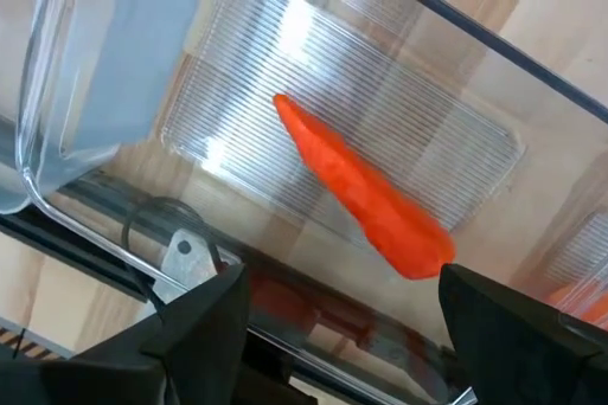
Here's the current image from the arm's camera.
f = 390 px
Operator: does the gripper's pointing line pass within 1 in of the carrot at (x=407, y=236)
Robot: no
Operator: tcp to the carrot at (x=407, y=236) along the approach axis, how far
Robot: approximately 4.9 in
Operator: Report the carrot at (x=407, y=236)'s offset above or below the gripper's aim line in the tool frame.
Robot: down by 1.5 in
